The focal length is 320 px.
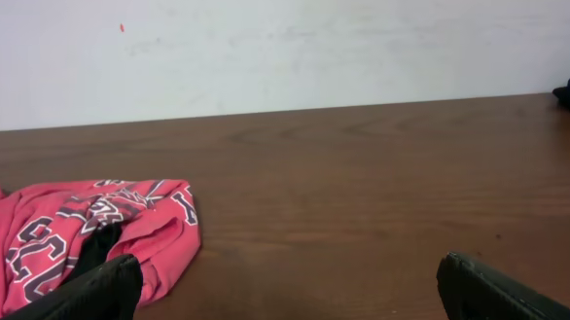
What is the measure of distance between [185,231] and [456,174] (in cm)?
35.2

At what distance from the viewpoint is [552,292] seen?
0.269 metres

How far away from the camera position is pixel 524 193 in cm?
38.4

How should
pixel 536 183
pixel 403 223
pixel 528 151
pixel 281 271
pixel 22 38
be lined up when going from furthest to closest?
pixel 22 38, pixel 528 151, pixel 536 183, pixel 403 223, pixel 281 271

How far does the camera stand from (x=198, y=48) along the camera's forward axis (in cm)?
55.0

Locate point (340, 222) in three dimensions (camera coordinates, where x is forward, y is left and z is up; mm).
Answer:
(353, -63, -70)

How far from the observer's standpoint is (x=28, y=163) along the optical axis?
485 mm

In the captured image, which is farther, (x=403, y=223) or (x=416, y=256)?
(x=403, y=223)

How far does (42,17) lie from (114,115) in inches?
7.17

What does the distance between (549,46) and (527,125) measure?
20.7 centimetres

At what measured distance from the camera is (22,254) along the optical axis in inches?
10.89

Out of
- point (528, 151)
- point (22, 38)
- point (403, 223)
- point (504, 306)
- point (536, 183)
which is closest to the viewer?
point (504, 306)

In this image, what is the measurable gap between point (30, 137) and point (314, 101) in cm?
51.8

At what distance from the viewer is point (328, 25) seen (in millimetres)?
551

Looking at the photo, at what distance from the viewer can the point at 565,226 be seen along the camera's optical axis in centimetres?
33.4

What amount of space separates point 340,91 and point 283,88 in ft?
0.370

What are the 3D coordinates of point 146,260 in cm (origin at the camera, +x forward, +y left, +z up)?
(27.9, 12.1, -8.8)

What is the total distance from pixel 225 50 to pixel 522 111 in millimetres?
569

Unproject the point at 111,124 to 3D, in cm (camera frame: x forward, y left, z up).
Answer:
(60.1, 32.8, 6.8)

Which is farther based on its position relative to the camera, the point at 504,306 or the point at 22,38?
the point at 22,38

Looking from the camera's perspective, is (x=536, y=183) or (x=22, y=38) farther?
(x=22, y=38)

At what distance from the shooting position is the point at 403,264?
30.2 centimetres

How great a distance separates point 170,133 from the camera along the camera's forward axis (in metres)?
0.556
